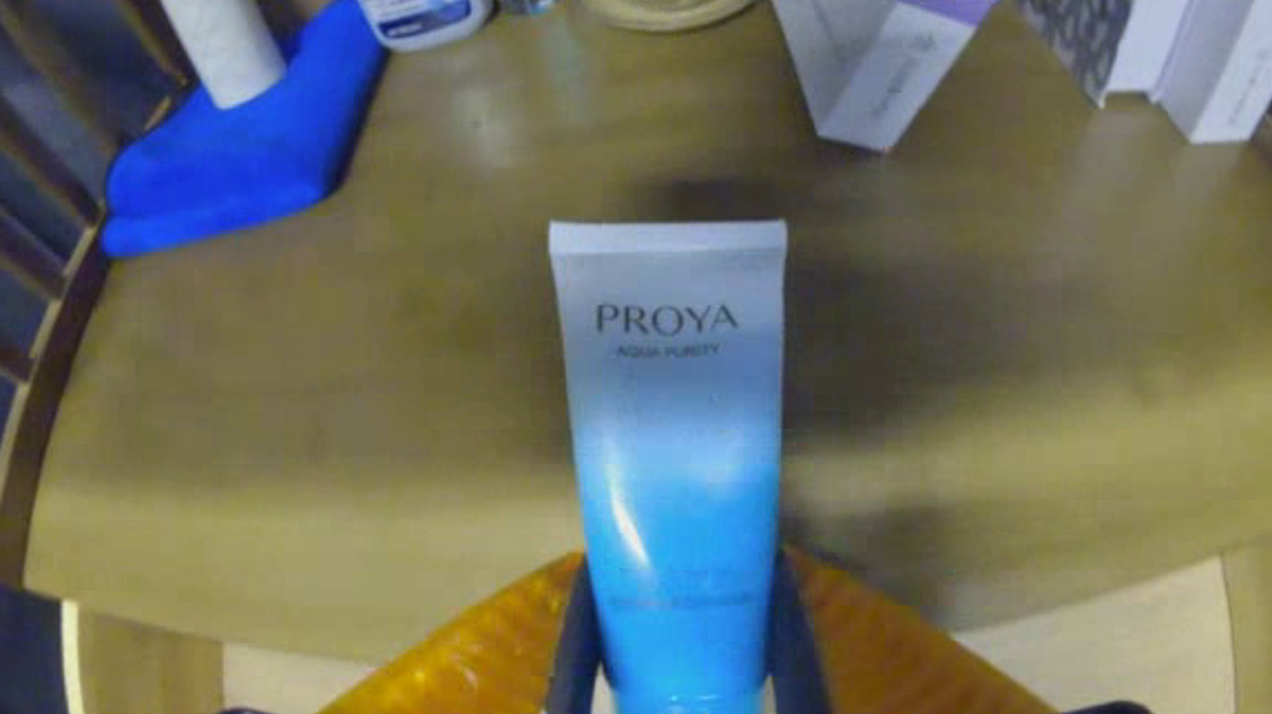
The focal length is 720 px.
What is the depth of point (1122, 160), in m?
0.236
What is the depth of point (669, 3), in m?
0.281
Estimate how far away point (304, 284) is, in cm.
24.5
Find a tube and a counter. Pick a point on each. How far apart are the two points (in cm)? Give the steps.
Tube: at (673, 469), depth ≈ 11.5 cm
Counter: at (1071, 359), depth ≈ 19.0 cm
Difference in the image plane ≈ 11.7 cm
Depth difference = 19.0 - 11.5 = 7.5 cm
Distance = √(difference in the image plane² + depth difference²) = √(11.7² + 7.5²) = 13.9 cm
